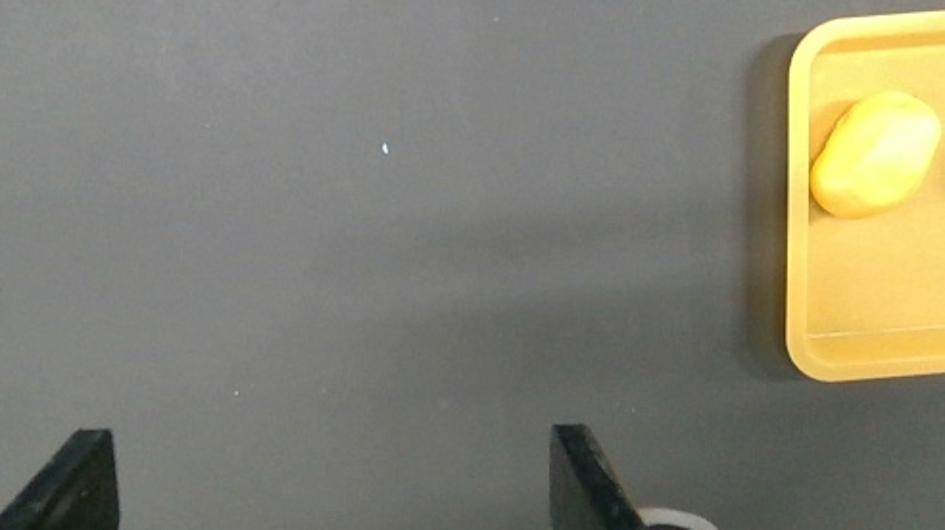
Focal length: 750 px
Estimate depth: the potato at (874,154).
48.9 centimetres
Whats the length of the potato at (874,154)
9.2 centimetres
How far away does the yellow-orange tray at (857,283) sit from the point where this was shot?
55.9 centimetres
